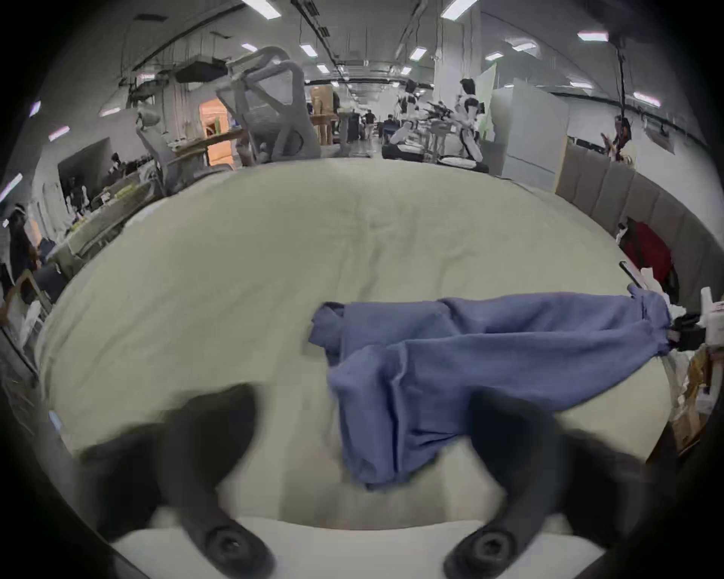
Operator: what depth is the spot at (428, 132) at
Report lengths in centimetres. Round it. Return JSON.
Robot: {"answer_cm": 284}
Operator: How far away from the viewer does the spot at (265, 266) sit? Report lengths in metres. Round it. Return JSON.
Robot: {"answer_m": 0.23}
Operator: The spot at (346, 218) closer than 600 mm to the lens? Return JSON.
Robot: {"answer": true}
